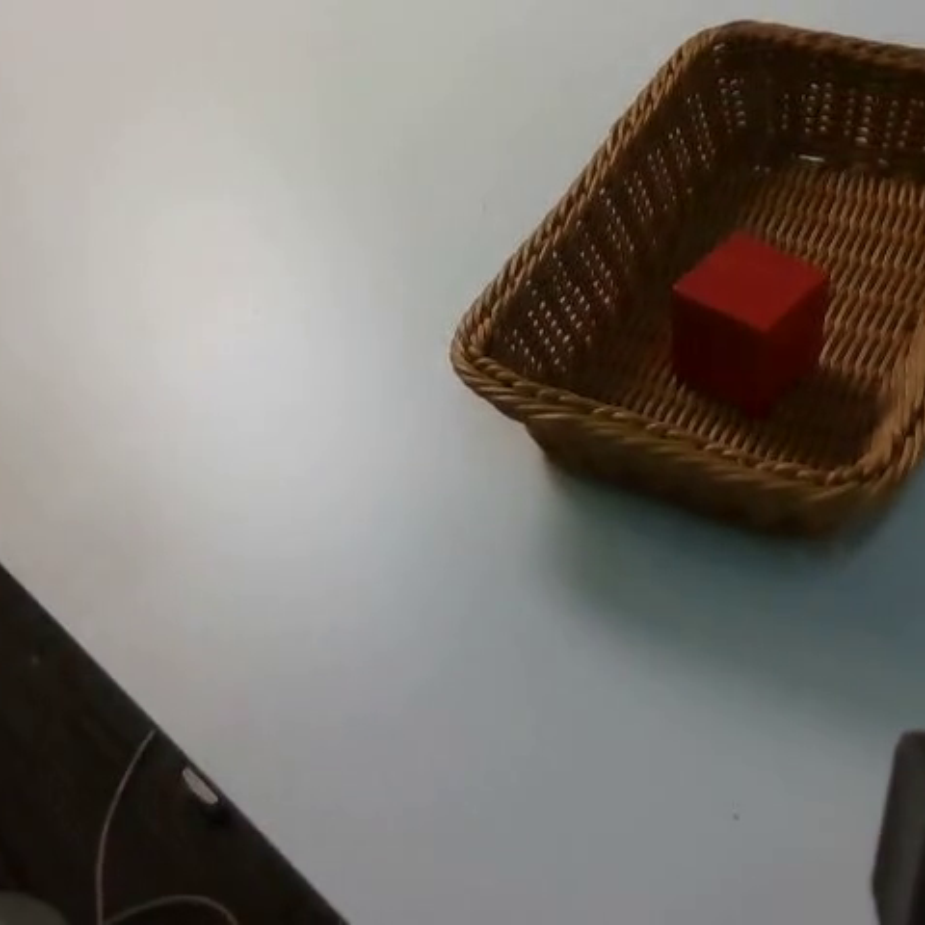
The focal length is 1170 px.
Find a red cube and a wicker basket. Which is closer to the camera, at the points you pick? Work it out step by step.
Red cube: at (750, 303), depth ~ 50.4 cm
Wicker basket: at (893, 164), depth ~ 62.8 cm
Comparison: 50.4 < 62.8
Closer to the camera: red cube
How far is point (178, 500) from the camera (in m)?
0.538
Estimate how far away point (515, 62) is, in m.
0.758
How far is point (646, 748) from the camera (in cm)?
43.3
